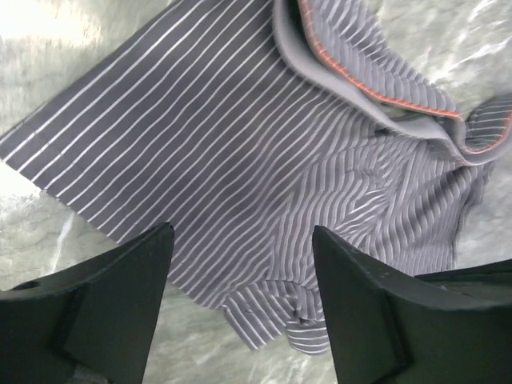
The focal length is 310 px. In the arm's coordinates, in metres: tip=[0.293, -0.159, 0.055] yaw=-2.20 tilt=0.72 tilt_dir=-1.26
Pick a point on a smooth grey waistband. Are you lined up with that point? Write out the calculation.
Smooth grey waistband: at (322, 76)
Spot straight below the gripper: (210, 201)
Error right in the picture: about 0.061 m
Error up in the picture: about 0.072 m
Picture right, in the arm's axes = (cos(yaw), sin(yaw)) = (cos(-2.20), sin(-2.20)) = (-0.589, -0.808)
Picture up, in the arm's axes = (-sin(yaw), cos(yaw)) = (0.808, -0.589)
Move = error right * picture right + error up * picture up = 0.061 * (-0.589, -0.808) + 0.072 * (0.808, -0.589) = (0.022, -0.092) m
Target = tip + move = (0.293, -0.159) + (0.022, -0.092) = (0.315, -0.251) m
Distance to move = sqrt(0.022^2 + (-0.092)^2) = 0.095 m
Lined up (within 0.02 m)? 0.095 >= 0.02, so no
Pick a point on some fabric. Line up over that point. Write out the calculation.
Fabric: at (264, 160)
Spot straight below the gripper: (210, 201)
Error right in the picture: about 0.035 m
Error up in the picture: about 0.023 m
Picture right, in the arm's axes = (cos(yaw), sin(yaw)) = (cos(-2.20), sin(-2.20)) = (-0.589, -0.808)
Picture up, in the arm's axes = (-sin(yaw), cos(yaw)) = (0.808, -0.589)
Move = error right * picture right + error up * picture up = 0.035 * (-0.589, -0.808) + 0.023 * (0.808, -0.589) = (-0.002, -0.042) m
Target = tip + move = (0.293, -0.159) + (-0.002, -0.042) = (0.291, -0.201) m
Distance to move = sqrt((-0.002)^2 + (-0.042)^2) = 0.042 m
Lined up to begin with (within 0.02 m)? 0.042 >= 0.02, so no
